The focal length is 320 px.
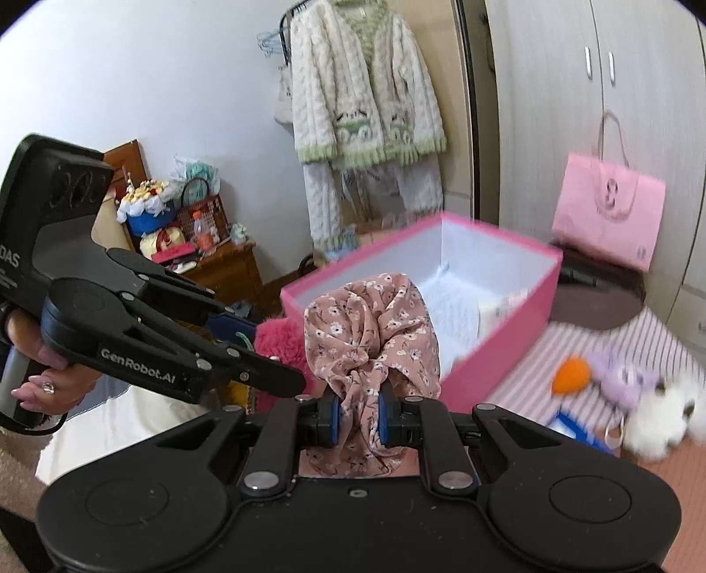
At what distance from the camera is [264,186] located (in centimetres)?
149.2

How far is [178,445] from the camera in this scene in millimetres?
69

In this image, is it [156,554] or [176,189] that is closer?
[156,554]

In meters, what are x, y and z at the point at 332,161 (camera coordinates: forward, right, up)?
(1.023, -0.084, 0.502)

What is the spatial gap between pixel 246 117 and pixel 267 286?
0.892 m

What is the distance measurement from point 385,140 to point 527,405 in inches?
38.54

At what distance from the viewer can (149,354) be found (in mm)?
107

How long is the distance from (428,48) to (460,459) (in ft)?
4.531

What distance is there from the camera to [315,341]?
0.144 meters

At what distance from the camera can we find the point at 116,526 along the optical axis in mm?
35

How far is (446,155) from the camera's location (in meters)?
1.197

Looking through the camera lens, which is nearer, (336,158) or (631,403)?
(631,403)

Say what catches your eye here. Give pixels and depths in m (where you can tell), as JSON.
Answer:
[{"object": "floral scrunchie", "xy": [371, 335], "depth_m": 0.148}, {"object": "white plush toy", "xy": [658, 419]}, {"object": "orange ball", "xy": [572, 375], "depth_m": 0.299}, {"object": "striped cover", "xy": [574, 353]}, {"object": "lilac plush", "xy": [622, 379], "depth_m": 0.269}, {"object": "blue packet", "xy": [574, 426], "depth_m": 0.266}]

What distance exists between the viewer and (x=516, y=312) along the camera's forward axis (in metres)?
0.280

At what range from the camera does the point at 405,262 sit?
46.9 cm

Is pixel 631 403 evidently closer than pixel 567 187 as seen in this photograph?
Yes

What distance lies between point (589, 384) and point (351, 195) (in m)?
1.503

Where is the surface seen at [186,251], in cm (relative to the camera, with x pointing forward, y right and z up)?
(112.6, -65.5, 23.2)
